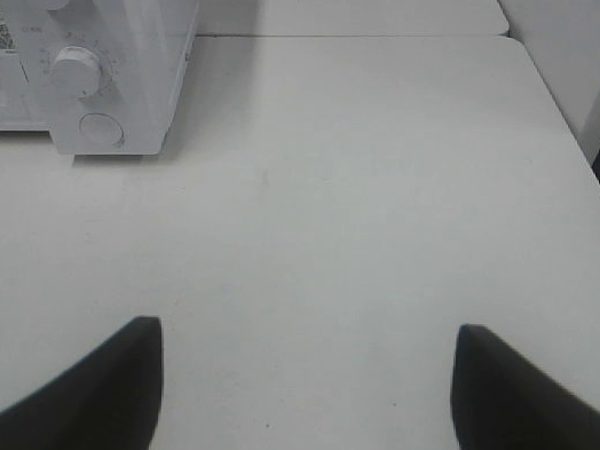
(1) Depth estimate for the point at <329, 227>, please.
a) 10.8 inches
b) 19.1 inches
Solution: b
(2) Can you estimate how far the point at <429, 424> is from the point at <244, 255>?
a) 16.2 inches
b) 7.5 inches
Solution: b
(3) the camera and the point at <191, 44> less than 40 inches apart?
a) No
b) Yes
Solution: b
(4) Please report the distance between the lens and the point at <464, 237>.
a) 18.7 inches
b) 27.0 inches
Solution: a
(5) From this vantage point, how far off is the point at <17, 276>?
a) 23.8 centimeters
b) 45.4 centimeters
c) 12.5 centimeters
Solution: b
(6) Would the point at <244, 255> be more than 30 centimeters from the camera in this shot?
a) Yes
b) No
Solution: a
